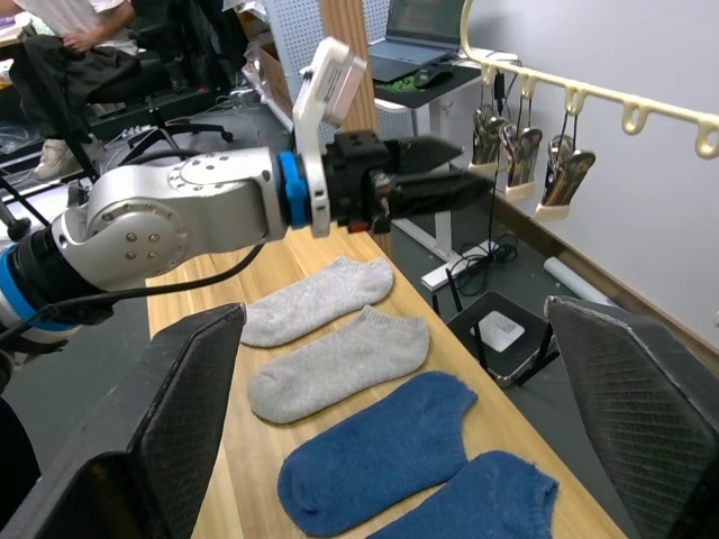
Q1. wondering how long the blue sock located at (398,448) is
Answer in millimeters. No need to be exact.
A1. It's about 172 mm long.

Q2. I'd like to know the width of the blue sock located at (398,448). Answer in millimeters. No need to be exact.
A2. I'd say 79 mm.

